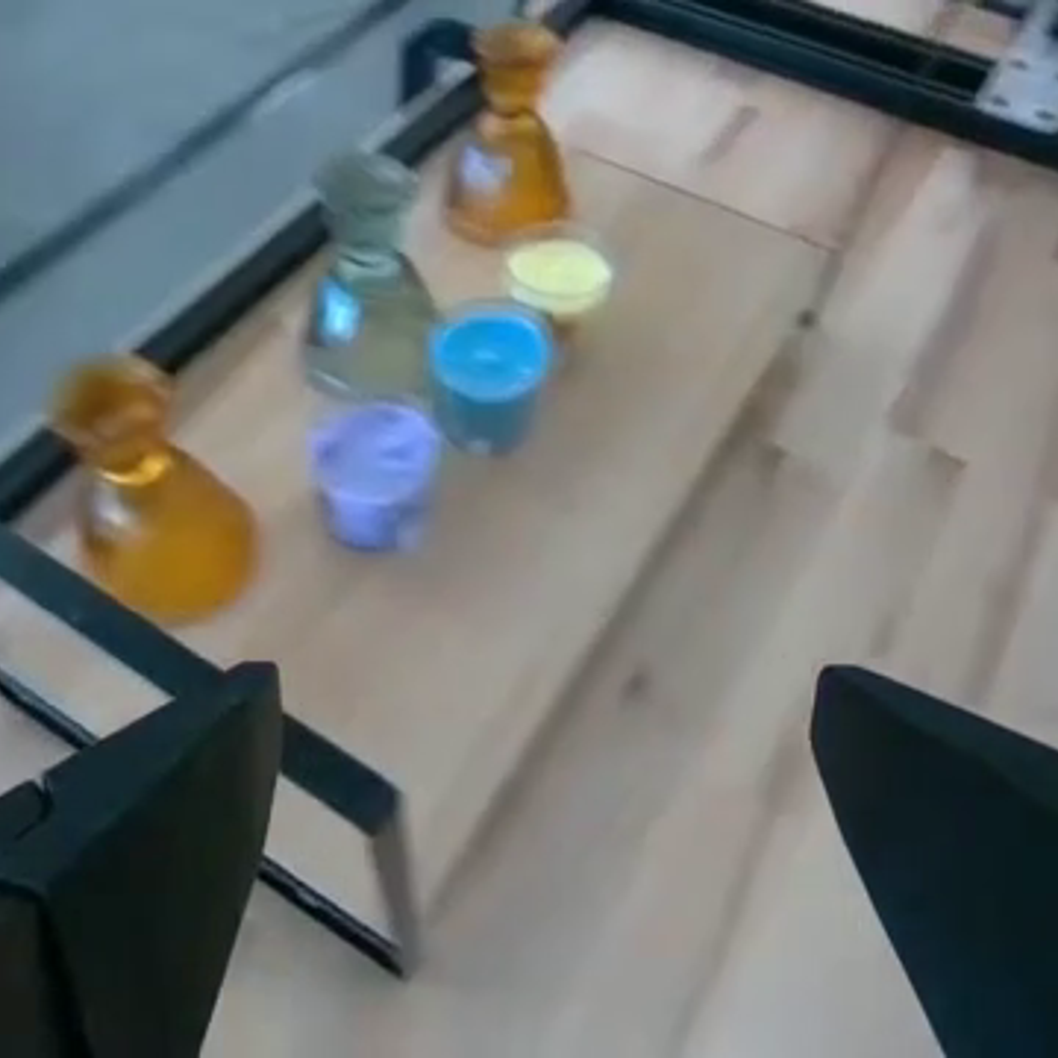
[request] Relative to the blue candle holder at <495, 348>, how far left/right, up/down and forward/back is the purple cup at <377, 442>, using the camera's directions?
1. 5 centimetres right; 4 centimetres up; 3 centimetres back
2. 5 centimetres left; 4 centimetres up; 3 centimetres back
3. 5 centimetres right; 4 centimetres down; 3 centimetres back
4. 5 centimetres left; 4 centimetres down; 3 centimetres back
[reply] 4
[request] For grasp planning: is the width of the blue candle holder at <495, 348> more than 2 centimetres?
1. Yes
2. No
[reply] 1
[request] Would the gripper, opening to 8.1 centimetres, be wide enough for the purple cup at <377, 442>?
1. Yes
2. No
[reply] 1
